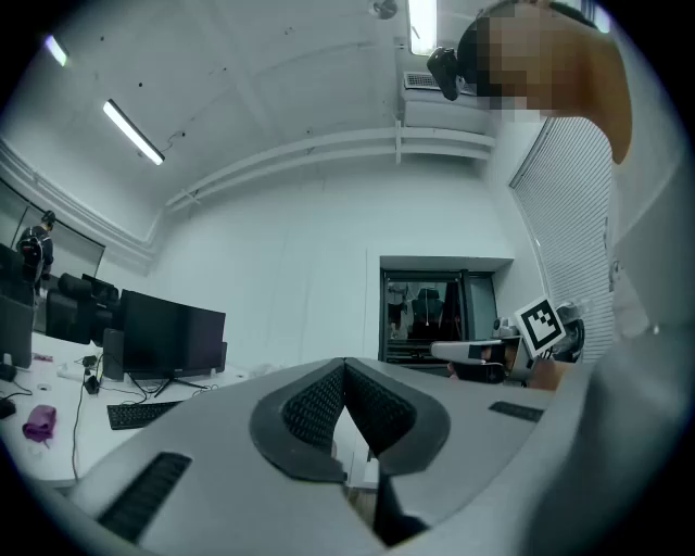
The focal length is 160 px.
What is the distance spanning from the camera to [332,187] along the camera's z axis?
1.64 m

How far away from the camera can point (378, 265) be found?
3.999 ft

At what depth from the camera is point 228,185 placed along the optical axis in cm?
171.9

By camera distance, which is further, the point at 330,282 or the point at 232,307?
the point at 232,307

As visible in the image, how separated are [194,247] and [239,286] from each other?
4.378ft

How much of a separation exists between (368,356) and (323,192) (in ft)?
5.30

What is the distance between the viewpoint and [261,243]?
5.174ft

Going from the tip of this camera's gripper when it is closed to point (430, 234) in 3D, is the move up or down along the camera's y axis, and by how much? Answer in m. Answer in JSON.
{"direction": "up", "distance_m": 0.428}

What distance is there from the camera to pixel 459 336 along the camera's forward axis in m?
1.23

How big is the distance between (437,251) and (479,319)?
80.3cm

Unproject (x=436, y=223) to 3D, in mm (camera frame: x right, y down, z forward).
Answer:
(791, -482, 1276)

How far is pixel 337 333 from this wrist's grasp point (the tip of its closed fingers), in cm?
109.7

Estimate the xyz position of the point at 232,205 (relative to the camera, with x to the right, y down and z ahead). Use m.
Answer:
(-1.589, -1.038, 1.955)

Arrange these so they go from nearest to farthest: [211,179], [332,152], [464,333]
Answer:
[464,333] → [332,152] → [211,179]

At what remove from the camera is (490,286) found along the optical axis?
131.2cm

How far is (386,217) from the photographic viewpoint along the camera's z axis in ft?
4.53

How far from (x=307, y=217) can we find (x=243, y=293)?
973 millimetres

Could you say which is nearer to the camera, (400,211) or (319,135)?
(400,211)

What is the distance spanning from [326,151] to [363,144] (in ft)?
1.28

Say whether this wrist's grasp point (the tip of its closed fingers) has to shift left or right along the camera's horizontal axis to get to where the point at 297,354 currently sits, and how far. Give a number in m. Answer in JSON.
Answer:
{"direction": "left", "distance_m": 0.371}

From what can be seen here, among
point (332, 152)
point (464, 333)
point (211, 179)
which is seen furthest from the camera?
point (211, 179)

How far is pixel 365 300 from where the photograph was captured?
3.870 ft

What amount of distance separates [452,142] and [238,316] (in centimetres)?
271.5

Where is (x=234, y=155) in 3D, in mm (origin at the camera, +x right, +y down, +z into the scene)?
(-1630, -1814, 1802)

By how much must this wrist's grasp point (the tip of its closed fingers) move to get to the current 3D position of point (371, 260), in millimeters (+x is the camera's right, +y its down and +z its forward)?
(201, -196, 1135)

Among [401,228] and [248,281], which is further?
[248,281]

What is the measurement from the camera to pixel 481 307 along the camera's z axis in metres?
1.27
